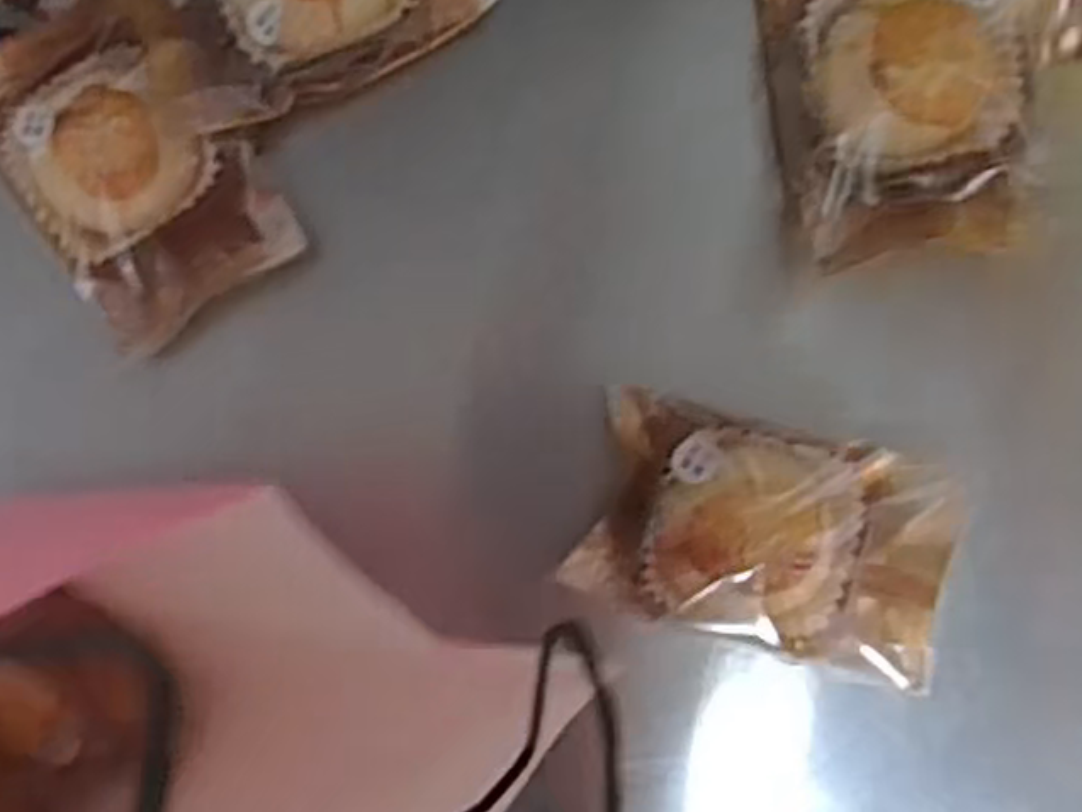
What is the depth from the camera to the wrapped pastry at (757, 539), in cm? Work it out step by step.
Edge pixels: (563, 562), (934, 663)
Actual size across the line of sight ~ 13.1 cm
Size in the image = sqrt((934 - 563)**2 + (663 - 562)**2) = 385 px
Focal length ~ 1250 px
Depth = focal length * actual size / size in the image = 1250 * 13.1 / 385 = 42.5 cm
